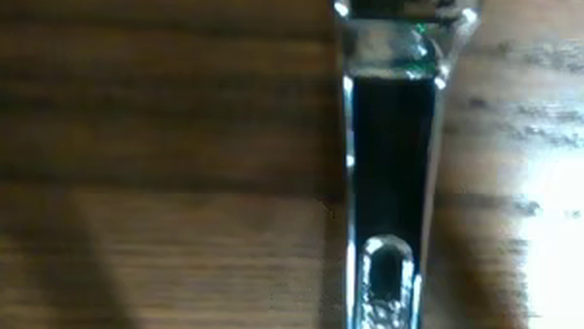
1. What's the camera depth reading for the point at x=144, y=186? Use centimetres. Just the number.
8.3
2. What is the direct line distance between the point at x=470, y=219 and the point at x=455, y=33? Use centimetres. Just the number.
2.7
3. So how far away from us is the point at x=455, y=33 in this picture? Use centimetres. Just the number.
6.7
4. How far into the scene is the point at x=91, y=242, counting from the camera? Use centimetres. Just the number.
8.8
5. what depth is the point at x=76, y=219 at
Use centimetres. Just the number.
8.6
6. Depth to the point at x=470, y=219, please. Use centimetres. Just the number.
8.2
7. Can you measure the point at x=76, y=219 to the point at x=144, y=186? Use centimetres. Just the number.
1.1
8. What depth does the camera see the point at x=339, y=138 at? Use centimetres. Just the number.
7.8
